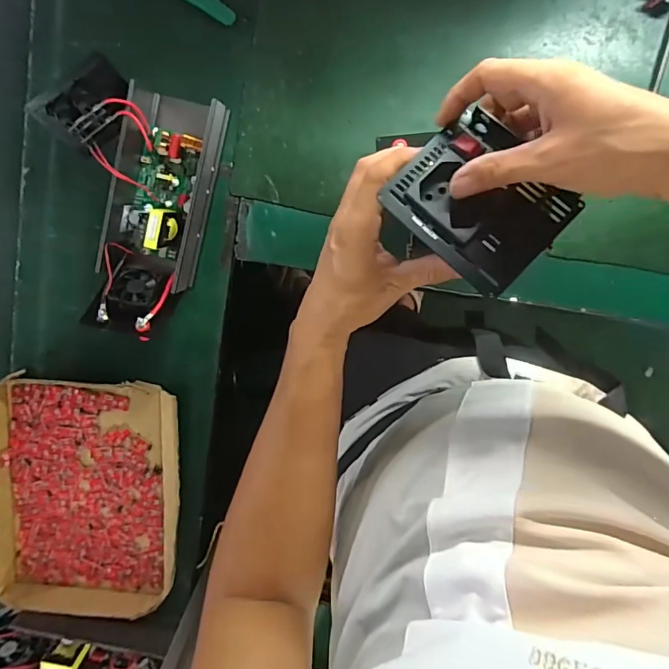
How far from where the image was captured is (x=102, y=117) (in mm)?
454

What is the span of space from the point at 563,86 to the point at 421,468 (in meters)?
0.260

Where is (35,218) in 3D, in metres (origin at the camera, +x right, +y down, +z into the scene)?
(-0.396, -0.154, 0.560)

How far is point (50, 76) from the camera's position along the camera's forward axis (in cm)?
49.7

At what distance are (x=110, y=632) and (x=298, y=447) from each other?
0.528 meters

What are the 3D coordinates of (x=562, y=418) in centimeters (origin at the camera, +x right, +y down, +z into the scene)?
(16.5, 5.8, 35.8)

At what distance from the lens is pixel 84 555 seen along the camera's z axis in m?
0.667

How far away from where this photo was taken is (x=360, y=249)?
0.310 metres

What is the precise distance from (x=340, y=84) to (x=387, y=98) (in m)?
0.057

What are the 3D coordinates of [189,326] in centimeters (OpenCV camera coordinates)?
(-18.9, -1.3, 58.0)

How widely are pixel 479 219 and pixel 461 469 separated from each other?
170mm

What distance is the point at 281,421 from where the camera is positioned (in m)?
0.363

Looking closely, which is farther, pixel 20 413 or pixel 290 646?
pixel 20 413

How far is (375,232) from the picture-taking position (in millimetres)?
309

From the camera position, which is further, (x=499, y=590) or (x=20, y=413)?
(x=20, y=413)

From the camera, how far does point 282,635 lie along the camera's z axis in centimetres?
36.5

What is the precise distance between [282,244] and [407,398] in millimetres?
237

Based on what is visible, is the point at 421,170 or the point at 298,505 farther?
the point at 298,505

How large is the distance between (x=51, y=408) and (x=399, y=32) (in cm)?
65.3

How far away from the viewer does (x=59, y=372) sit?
602 millimetres

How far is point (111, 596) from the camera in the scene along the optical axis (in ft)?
2.246

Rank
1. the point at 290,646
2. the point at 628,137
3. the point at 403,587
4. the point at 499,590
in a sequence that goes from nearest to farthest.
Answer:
the point at 628,137 < the point at 499,590 < the point at 403,587 < the point at 290,646

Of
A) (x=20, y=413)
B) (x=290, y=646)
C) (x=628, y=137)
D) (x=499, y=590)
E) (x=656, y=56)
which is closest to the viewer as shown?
(x=628, y=137)
